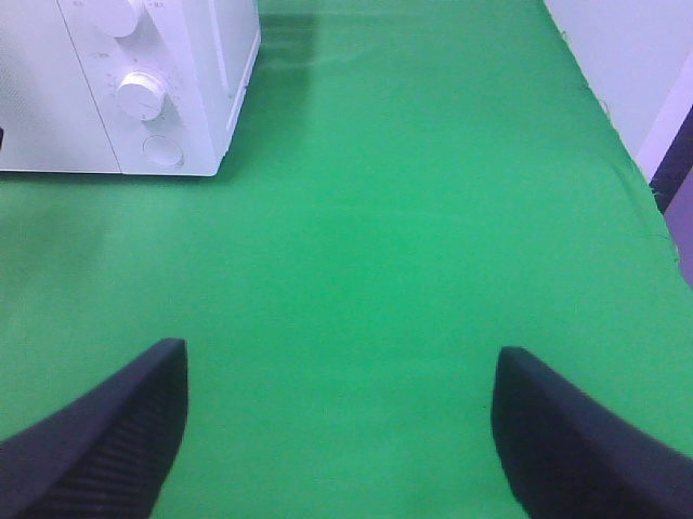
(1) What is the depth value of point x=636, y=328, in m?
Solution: 0.429 m
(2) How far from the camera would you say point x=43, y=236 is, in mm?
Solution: 495 mm
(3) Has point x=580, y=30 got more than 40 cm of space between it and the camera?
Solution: yep
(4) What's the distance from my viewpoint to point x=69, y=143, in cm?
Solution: 50.8 cm
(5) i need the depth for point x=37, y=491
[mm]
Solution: 62 mm
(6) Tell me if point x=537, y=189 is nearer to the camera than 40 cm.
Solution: nope
